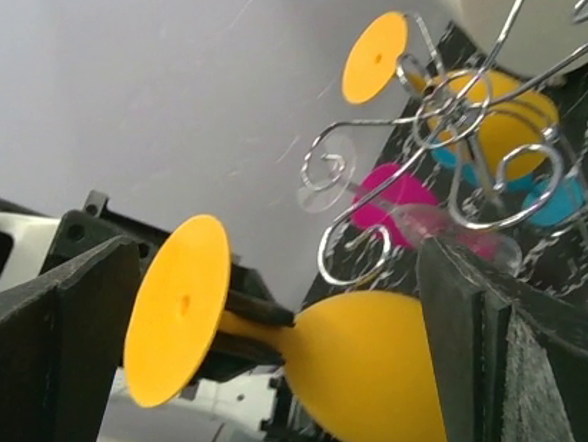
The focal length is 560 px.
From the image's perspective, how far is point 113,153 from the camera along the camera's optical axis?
0.82m

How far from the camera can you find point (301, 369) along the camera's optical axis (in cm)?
24.7

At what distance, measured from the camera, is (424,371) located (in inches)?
9.77

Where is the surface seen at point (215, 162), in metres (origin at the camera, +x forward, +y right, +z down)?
(0.883, -0.123, -0.093)

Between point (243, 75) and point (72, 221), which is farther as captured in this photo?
point (243, 75)

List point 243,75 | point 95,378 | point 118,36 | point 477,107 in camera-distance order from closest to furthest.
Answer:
1. point 95,378
2. point 477,107
3. point 118,36
4. point 243,75

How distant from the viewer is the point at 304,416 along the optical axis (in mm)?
640

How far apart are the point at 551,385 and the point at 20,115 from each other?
809 mm

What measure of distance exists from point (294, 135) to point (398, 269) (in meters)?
0.29

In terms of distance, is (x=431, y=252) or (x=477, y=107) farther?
(x=477, y=107)

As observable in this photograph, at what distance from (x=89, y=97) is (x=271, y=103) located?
10.87 inches

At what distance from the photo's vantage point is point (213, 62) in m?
0.85

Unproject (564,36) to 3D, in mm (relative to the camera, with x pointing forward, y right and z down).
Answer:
(631, 315, -215)

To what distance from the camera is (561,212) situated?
611mm

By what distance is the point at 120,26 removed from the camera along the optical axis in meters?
0.78

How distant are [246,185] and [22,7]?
40.4 centimetres

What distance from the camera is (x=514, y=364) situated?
86 mm

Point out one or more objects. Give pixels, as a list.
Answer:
- wine glass rack [485, 120]
